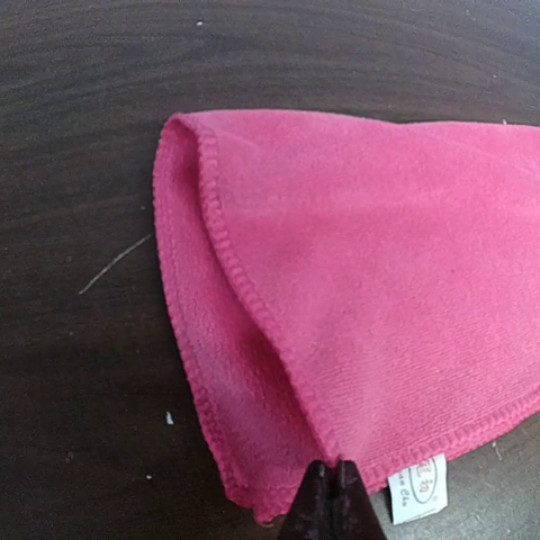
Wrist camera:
Operator: What direction should the gripper shift laterally to get farther from the small white label?
Robot: left
Operator: Which sideways direction, as seen in the image, moves the gripper toward the pink towel located at 389,289?
Robot: right
Operator: If the pink towel located at 389,289 is your reference, is the small white label up or down in this image?
Robot: down
Operator: Would advancing the gripper 0.03 m along its pointing direction leave the fingertips short of the point level with the pink towel located at 389,289?
Robot: yes
